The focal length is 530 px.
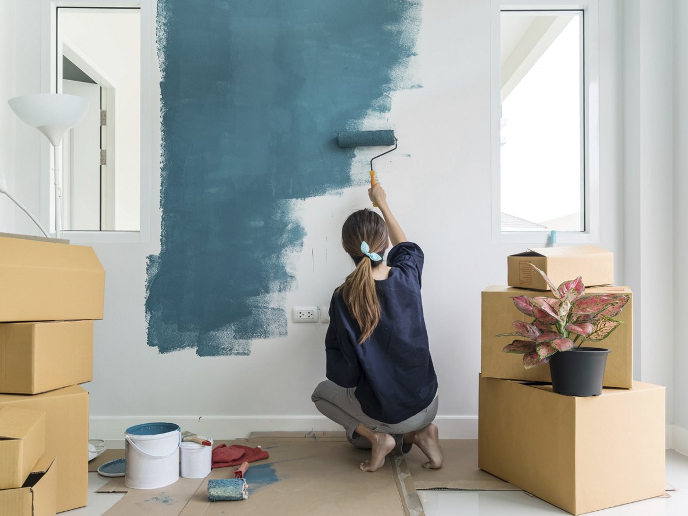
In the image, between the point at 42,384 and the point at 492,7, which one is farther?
the point at 492,7

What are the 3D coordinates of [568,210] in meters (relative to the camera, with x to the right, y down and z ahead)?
(1.16, -0.24, 2.75)

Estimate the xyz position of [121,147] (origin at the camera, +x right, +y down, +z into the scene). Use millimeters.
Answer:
(-1358, -677, 3235)

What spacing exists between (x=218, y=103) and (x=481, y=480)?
2.06 m

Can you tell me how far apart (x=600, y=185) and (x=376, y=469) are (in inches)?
68.7

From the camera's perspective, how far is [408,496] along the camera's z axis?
191cm

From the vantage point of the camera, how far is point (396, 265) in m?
2.18

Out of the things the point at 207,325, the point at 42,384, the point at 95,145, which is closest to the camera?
the point at 42,384

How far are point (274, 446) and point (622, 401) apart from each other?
145 centimetres

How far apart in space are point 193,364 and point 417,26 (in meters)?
1.99

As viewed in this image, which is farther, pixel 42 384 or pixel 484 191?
pixel 484 191

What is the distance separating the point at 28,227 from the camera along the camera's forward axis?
2.60 metres

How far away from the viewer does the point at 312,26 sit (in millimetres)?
2614

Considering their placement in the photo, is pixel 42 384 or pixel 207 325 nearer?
pixel 42 384

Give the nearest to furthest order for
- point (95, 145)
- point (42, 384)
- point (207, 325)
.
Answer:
point (42, 384), point (207, 325), point (95, 145)

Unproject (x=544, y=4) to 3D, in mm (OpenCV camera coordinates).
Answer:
(1001, -1266, 2667)

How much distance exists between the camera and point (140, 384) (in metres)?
2.60

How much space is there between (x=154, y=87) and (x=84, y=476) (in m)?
1.78

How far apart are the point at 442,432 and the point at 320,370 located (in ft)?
2.18

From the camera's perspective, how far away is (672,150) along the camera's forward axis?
2507 millimetres

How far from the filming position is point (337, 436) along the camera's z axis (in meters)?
2.57

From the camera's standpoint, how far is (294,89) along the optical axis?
262cm

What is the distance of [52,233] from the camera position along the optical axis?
2.64 m
